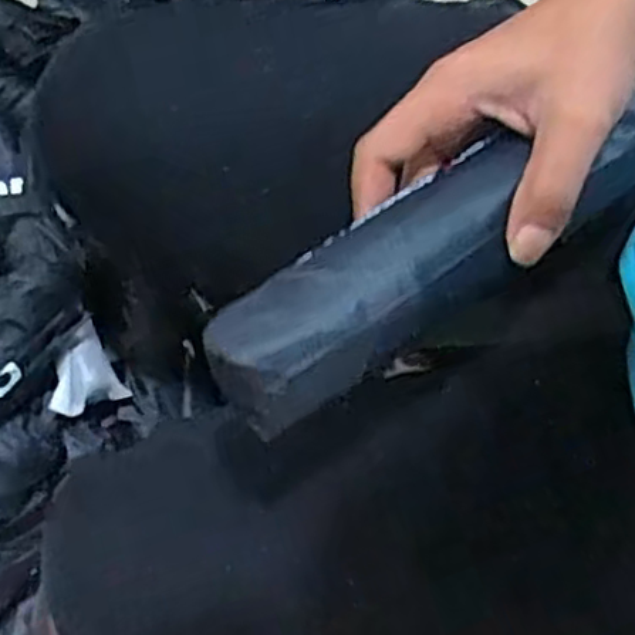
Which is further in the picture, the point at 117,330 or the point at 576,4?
the point at 117,330

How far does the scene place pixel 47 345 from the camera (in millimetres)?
649

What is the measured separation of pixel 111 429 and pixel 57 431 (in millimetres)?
72

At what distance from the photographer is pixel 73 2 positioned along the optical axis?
0.849 m

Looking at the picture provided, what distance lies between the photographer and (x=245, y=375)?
35.7 cm

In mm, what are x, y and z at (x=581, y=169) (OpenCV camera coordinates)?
(108, -60, 369)

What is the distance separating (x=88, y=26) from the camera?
2.658 ft

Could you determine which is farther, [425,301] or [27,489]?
[27,489]

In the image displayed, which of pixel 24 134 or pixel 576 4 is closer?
pixel 576 4

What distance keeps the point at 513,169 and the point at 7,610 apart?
471 mm

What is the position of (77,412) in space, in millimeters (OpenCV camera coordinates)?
(-172, 68, 676)

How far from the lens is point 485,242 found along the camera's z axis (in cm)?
38.0

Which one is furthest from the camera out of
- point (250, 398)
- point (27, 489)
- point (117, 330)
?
point (117, 330)

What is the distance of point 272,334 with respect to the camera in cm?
36.2

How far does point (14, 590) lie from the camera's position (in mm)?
648

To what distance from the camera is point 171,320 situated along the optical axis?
75.2 centimetres

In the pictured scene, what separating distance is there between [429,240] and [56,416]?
38.9 centimetres

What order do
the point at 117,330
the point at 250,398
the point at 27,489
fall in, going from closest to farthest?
1. the point at 250,398
2. the point at 27,489
3. the point at 117,330

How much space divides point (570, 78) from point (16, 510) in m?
0.449

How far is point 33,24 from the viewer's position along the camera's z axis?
0.816 m

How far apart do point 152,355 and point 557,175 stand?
44.6 cm

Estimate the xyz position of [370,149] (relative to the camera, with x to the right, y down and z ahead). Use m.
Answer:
(0.023, -0.074, 0.403)

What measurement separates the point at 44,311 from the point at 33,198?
0.449ft
